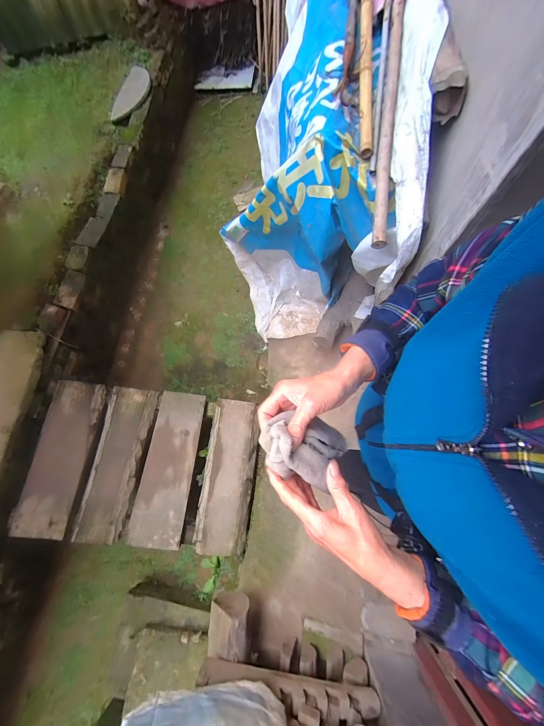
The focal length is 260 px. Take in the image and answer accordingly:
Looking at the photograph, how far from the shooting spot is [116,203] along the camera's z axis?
1.72 m

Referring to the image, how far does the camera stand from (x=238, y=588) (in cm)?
118.0

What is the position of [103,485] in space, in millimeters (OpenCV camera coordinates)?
(-816, 591, 1251)

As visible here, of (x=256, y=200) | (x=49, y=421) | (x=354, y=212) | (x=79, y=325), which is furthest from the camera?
(x=79, y=325)

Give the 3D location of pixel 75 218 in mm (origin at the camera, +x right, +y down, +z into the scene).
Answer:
(-1319, -970, 1735)

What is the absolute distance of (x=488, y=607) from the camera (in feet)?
0.72

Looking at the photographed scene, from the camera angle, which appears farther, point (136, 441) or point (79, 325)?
point (79, 325)

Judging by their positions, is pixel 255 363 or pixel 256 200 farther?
pixel 255 363

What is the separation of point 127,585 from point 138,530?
0.53 m

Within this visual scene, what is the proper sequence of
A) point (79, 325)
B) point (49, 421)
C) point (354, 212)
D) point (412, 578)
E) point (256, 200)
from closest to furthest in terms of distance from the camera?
point (412, 578), point (354, 212), point (256, 200), point (49, 421), point (79, 325)

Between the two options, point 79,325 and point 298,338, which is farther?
point 79,325

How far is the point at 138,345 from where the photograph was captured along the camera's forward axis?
6.338 ft

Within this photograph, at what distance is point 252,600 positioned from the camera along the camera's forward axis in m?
1.13

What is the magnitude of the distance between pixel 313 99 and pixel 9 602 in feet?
8.30

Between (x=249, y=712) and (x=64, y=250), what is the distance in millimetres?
2333

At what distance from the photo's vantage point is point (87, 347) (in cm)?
168.9

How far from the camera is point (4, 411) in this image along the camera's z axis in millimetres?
1314

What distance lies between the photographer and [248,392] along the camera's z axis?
1.64 metres

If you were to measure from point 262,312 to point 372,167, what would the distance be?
913 mm

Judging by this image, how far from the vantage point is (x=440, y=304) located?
1.078ft

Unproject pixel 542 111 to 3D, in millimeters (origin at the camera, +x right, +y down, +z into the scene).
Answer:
(438, -407, 418)

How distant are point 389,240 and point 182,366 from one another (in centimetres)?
145.1

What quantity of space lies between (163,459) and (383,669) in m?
1.21
